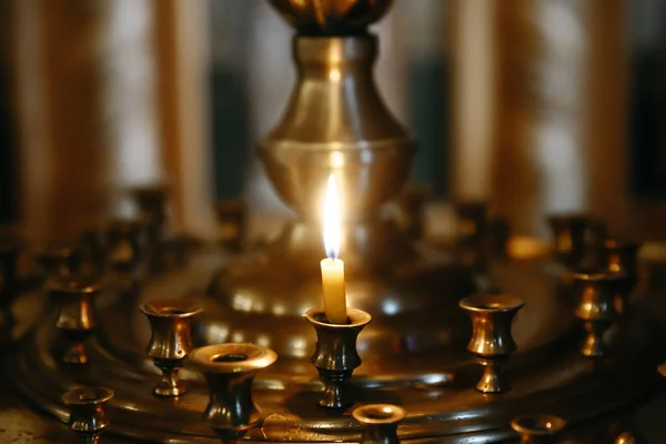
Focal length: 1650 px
Q: What does the brass candle holder at pixel x=336, y=353 measure lengthwise? Tell me briefly.
A: The longest measurement of the brass candle holder at pixel x=336, y=353 is around 33mm.
Q: What's the actual width across the candle flame? Tell me briefly.
A: Side to side, the width of the candle flame is about 6mm.
Q: What's the real length of the candle flame, longest dimension? Tell me briefly.
A: The actual length of the candle flame is close to 29mm.
